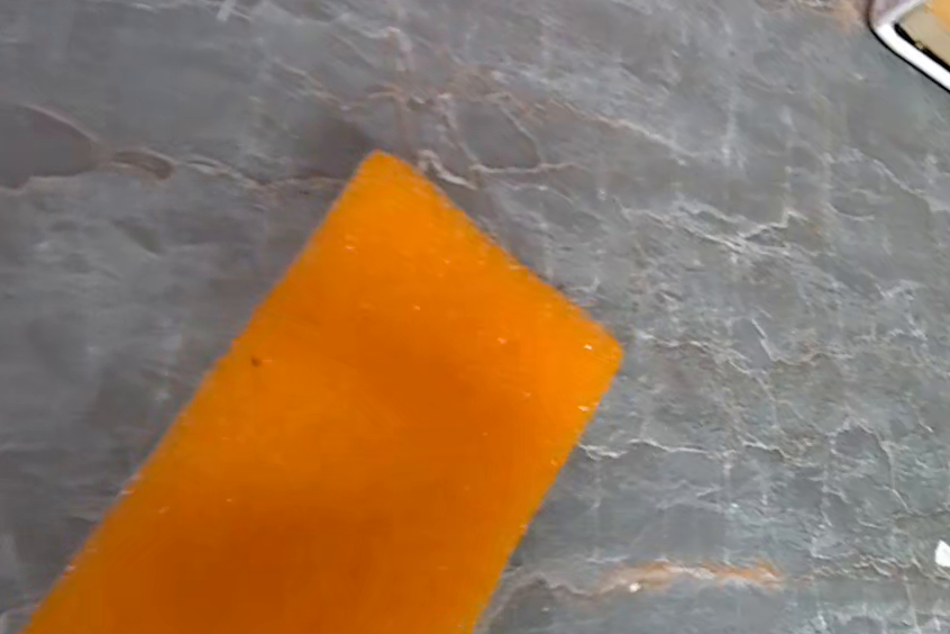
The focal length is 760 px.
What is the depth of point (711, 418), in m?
0.204
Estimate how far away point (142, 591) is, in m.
0.130
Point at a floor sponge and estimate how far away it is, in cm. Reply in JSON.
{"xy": [312, 515], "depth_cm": 14.2}
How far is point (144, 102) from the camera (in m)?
0.158
